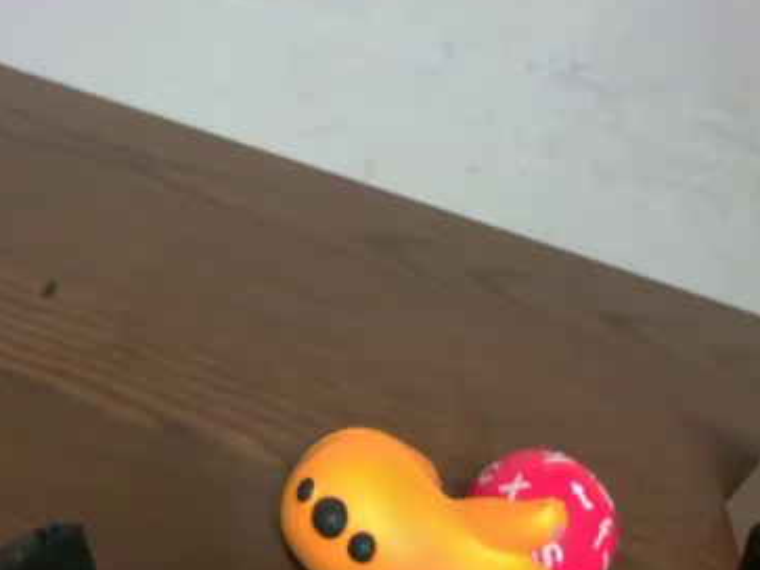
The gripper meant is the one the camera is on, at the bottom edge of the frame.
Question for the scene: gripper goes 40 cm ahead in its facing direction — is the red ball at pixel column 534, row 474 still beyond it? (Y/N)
N.
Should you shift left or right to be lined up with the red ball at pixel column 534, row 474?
Right.
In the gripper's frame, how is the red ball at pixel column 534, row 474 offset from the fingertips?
5.4 cm right, then 10.5 cm down, then 15.0 cm forward.
